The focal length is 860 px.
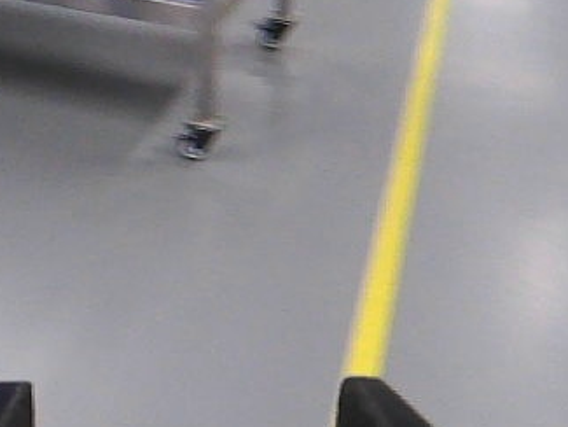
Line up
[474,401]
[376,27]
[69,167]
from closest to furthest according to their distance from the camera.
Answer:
[474,401] → [69,167] → [376,27]

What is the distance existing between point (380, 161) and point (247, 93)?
1.595 ft

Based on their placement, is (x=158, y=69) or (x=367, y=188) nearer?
(x=367, y=188)

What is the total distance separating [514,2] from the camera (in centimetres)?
324.5

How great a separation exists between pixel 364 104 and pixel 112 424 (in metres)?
1.360

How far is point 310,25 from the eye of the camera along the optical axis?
9.675ft

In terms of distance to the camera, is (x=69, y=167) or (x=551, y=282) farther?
(x=69, y=167)

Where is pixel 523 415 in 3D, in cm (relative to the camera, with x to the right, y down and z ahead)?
(41.3, 35.3, 156.6)

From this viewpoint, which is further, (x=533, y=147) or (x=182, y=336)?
(x=533, y=147)

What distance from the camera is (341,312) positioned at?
1.744 m

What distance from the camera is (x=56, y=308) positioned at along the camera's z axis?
5.465ft

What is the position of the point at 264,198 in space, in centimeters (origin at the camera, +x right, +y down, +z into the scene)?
(-4.6, -3.6, 206.1)

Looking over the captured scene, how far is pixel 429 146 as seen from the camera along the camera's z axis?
2.335m

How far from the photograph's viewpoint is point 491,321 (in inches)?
69.76

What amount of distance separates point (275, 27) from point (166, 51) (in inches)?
13.88

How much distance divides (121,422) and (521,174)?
127.1 centimetres

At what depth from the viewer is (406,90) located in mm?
2596

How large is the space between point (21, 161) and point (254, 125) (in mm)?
636

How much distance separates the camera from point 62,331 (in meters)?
1.612

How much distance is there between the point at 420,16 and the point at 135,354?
1.913 m

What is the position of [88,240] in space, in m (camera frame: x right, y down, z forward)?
(-0.429, 0.059, 1.856)

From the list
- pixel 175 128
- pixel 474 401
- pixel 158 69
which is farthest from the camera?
pixel 158 69

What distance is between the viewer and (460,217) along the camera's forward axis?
2069 mm
